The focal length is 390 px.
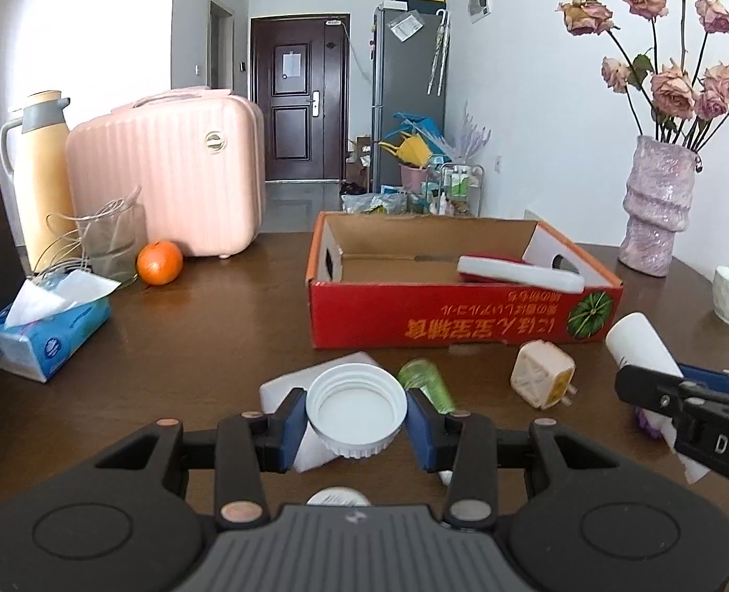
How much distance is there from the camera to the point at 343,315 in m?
0.350

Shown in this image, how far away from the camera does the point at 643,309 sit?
1.512ft

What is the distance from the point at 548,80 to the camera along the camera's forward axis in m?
1.261

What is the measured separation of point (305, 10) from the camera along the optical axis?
3.707 meters

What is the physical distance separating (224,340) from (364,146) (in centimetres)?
386.6

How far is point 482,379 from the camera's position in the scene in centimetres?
33.6

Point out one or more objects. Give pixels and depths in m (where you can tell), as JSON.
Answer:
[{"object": "glass jug", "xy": [108, 238]}, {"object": "cream plug adapter", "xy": [542, 376], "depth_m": 0.289}, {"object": "pink suitcase", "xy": [170, 173], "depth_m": 0.478}, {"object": "yellow thermos", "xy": [40, 173], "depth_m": 0.451}, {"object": "white screw lid", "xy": [356, 410], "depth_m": 0.140}, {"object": "tissue pack", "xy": [46, 330], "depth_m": 0.289}]

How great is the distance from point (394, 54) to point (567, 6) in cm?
272.0

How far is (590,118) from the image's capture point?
1.036 m

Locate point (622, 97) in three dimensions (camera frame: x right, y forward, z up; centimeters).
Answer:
(75.4, 84.7, 57.9)

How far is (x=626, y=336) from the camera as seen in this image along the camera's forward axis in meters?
0.174

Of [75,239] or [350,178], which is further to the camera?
[350,178]

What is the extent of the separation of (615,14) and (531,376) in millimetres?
1183

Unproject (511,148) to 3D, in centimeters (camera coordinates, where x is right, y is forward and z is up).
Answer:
(70.3, 169.0, 70.7)

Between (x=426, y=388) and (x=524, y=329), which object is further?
(x=524, y=329)

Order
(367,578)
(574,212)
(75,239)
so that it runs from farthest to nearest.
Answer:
1. (574,212)
2. (75,239)
3. (367,578)

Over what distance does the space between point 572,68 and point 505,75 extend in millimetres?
665

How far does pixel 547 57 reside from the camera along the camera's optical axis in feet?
4.036
